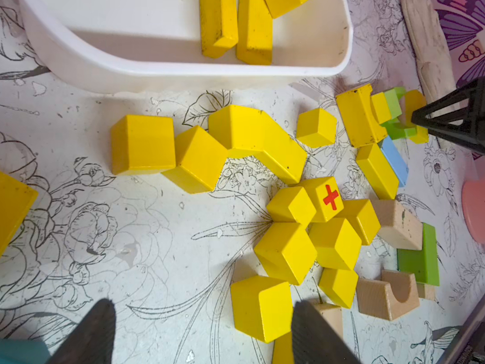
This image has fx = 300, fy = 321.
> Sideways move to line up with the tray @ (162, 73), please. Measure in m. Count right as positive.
-0.021
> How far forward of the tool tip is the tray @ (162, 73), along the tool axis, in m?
0.080
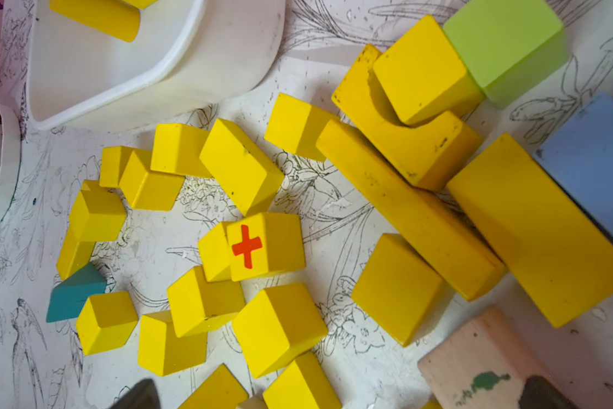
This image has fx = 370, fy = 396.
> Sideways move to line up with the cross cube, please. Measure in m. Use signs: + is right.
-0.038
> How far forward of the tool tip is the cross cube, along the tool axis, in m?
0.090
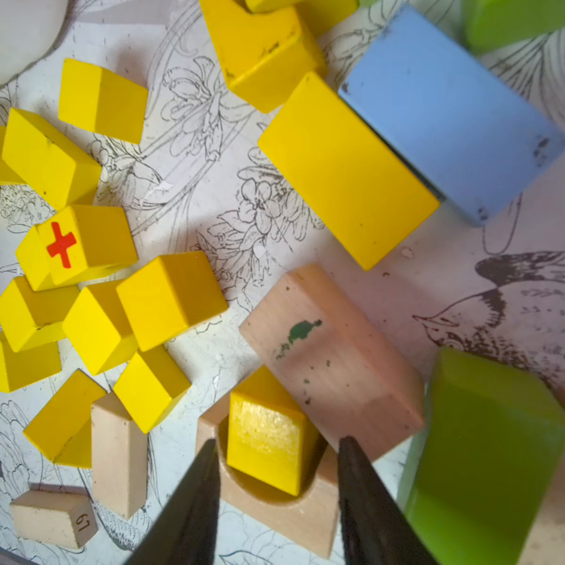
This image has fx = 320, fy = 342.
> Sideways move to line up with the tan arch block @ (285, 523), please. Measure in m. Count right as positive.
0.002
